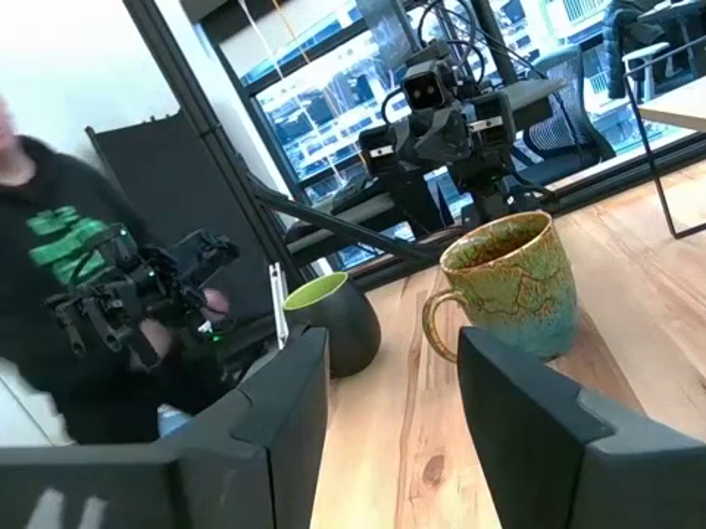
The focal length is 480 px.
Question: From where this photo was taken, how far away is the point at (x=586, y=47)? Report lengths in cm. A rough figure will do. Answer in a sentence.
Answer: Looking through the camera, the point at (x=586, y=47) is about 314 centimeters away.

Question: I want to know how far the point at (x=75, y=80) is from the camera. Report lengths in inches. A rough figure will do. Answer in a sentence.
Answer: Seen from the camera, the point at (x=75, y=80) lies at a depth of 124 inches.

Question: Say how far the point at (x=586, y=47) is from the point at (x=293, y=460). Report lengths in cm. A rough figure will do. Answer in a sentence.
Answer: A string stretched from the point at (x=586, y=47) to the point at (x=293, y=460) would measure 375 centimeters.

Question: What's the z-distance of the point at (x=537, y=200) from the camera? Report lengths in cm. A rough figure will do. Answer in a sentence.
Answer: The estimated depth of the point at (x=537, y=200) from the camera is 74 centimeters.

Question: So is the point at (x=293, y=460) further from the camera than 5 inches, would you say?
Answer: No

